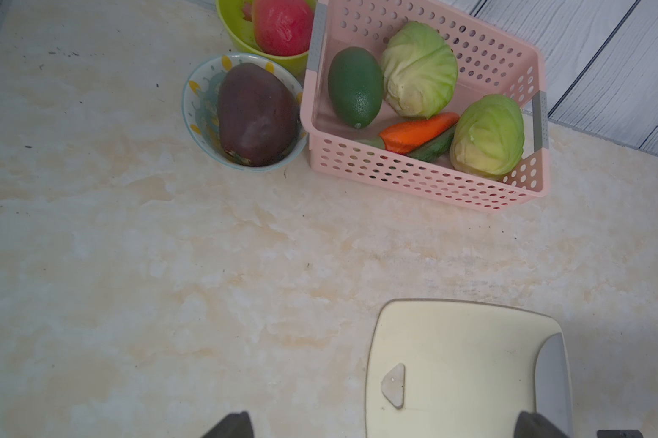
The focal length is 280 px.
Prompt: How far is the patterned bowl seen at x=200, y=93 laterally from where the fingertips are (centimetres)? Answer in JSON. Count right as positive.
Response: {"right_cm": -16.9}

Prompt: How far does the hand need to go straight ahead to be even with the green bowl seen at x=234, y=17 (centimetres)? Answer in JSON.
Response: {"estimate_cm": 34.3}

Prompt: How much do the fingers need to go left or right to get in line with the basket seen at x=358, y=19 (centimetres)? Answer in JSON. Count right as positive.
Response: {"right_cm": -1.5}

